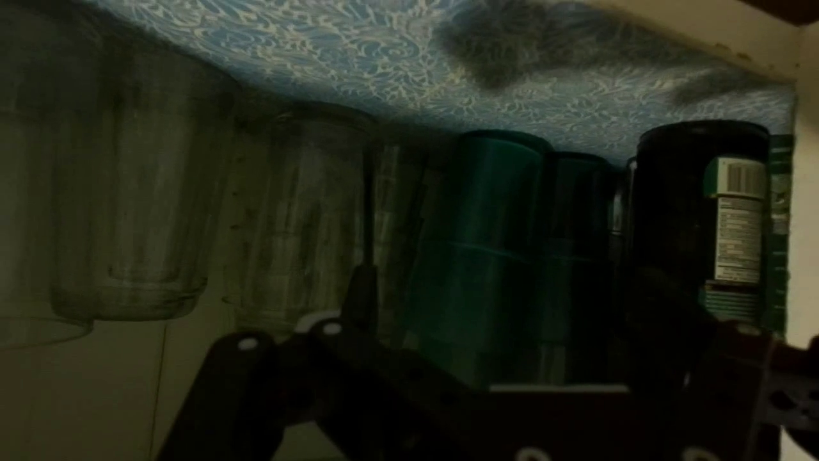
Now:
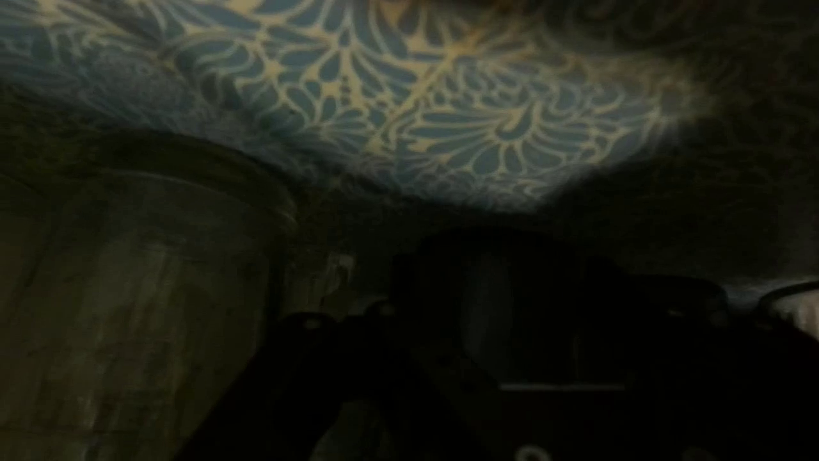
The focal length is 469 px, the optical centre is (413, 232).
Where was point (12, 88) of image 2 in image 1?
[264, 84]
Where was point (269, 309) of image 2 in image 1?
[360, 166]
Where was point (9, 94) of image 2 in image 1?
[261, 85]
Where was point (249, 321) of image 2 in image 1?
[353, 171]
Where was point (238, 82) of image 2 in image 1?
[354, 84]
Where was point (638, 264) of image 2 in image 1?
[535, 139]
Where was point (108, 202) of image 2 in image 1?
[294, 123]
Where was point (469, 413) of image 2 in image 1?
on the gripper
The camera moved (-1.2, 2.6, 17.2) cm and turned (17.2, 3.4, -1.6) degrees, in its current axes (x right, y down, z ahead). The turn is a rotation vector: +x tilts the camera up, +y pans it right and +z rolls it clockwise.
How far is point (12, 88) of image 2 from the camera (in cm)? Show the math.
In image 1: (264, 84)
Lens distortion: small
With the camera's turn undone = (264, 84) rotated by (-17.2, -3.4, 1.6) degrees = (243, 224)
Shift in x = 243 - 12 = 231 px
Pixels from centre = 243 - 413 = -170 px
Depth = (focal length · move right - pixels from centre · move ahead) / shift = (469 · (-1.2) - (-170) · 17.2) / 231 = (-562.8 - (-2924)) / 231 = 2361.2 / 231 = 10.2 cm
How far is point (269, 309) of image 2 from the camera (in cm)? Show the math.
In image 1: (360, 166)
Lens distortion: small
With the camera's turn undone = (360, 166) rotated by (-17.2, -3.4, 1.6) degrees = (331, 306)
Shift in x = 331 - 269 = 62 px
Pixels from centre = 331 - 413 = -82 px
Depth = (focal length · move right - pixels from centre · move ahead) / shift = (469 · (-1.2) - (-82) · 17.2) / 62 = (-562.8 - (-1410.4)) / 62 = 847.6 / 62 = 13.7 cm
